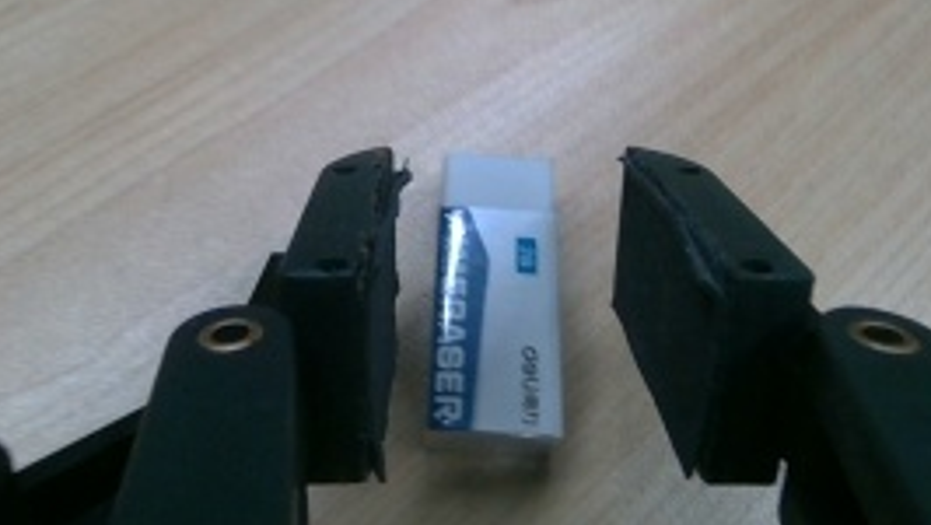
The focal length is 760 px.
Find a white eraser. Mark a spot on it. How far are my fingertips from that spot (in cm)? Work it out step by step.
Where the fingertips would meet: at (503, 211), depth ~ 11.2 cm
White eraser: at (491, 295), depth ~ 11.0 cm
Ahead = object depth - fingertip depth = 11.0 - 11.2 = -0.2 cm
Right of the fingertips ~ -0.2 cm
Down from the fingertips ~ 1.2 cm
Distance = sqrt(ahead**2 + right**2 + down**2) = sqrt((-0.2)**2 + (-0.2)**2 + 1.2**2) = 1.2 cm
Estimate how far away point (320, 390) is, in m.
0.07
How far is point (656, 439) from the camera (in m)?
0.11
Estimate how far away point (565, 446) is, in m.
0.11
